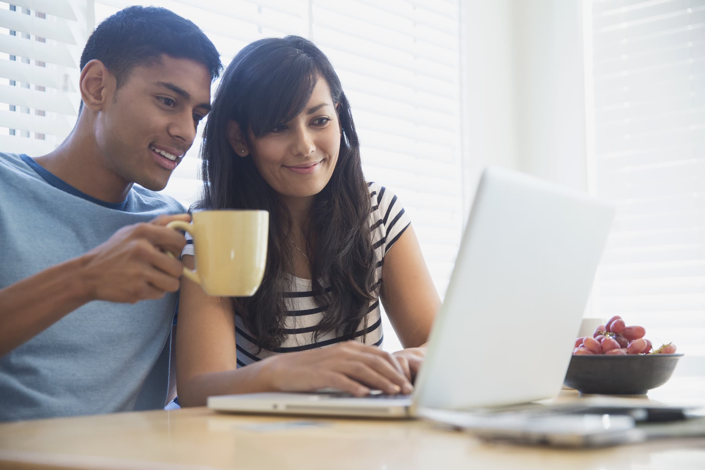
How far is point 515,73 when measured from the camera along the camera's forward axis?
3297 millimetres

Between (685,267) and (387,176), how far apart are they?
1.30m

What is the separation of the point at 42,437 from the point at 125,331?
626mm

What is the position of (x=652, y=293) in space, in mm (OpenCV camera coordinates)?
(1275, 251, 2793)

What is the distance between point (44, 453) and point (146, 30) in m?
1.06

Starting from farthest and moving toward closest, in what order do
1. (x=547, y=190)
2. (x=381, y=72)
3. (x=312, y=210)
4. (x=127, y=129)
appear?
(x=381, y=72)
(x=312, y=210)
(x=127, y=129)
(x=547, y=190)

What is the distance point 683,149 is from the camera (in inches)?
109

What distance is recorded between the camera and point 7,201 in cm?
119

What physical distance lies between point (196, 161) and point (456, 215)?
1361mm

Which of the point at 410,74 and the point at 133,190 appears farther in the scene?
the point at 410,74

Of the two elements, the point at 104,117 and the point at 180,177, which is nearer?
the point at 104,117

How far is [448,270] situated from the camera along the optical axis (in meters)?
2.85

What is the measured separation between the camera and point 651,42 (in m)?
2.86

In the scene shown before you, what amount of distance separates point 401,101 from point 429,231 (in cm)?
55

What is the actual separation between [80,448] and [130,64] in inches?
39.2

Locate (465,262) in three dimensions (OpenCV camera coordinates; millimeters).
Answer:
(111, 27, 646)

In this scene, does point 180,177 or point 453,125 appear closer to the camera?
point 180,177

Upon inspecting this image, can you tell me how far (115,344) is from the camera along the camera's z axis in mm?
1265

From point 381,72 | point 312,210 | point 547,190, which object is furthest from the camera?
point 381,72

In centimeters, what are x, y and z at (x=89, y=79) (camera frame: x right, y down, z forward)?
(-57, -34, 142)

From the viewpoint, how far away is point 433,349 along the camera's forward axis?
2.14 feet

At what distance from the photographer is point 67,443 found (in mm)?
628

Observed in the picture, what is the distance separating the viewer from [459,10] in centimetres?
304
